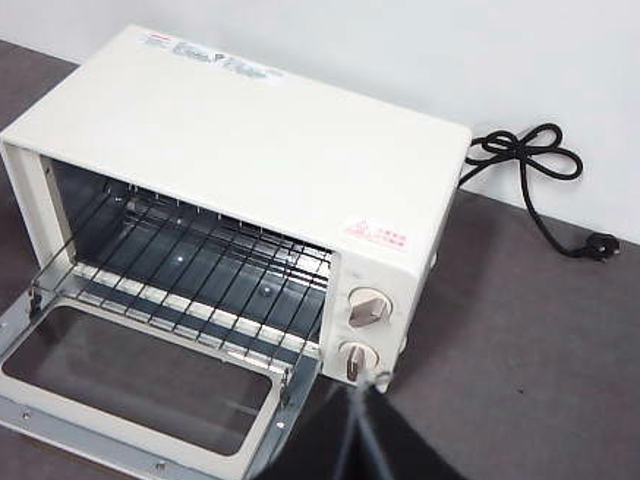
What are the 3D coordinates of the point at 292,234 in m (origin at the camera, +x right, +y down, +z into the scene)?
(-0.021, -0.004, 0.510)

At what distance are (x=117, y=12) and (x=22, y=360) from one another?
49.2 centimetres

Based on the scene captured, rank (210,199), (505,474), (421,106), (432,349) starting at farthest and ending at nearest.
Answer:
1. (421,106)
2. (432,349)
3. (505,474)
4. (210,199)

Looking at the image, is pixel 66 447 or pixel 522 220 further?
pixel 522 220

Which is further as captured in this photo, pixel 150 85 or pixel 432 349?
pixel 432 349

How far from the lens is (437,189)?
22.20 inches

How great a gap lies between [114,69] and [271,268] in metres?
0.244

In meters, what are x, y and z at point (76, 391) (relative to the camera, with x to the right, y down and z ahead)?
(-0.225, 0.141, 0.623)

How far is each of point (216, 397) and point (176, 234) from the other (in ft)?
0.643

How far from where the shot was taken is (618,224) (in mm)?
844

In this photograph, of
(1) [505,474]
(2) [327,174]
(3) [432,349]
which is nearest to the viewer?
(2) [327,174]

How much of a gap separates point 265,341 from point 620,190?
490 mm

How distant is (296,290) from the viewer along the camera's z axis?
68.8cm

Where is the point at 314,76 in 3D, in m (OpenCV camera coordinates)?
(-0.007, -0.210, 0.863)

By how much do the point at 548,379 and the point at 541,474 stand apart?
113mm

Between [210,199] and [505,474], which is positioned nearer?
[210,199]

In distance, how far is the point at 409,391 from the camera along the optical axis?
2.157ft

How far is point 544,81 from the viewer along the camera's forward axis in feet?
2.476

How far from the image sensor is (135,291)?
0.659 metres

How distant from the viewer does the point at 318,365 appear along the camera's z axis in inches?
24.41

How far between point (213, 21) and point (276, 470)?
0.840 m

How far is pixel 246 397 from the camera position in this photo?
0.636m

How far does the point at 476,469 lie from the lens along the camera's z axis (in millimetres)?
605
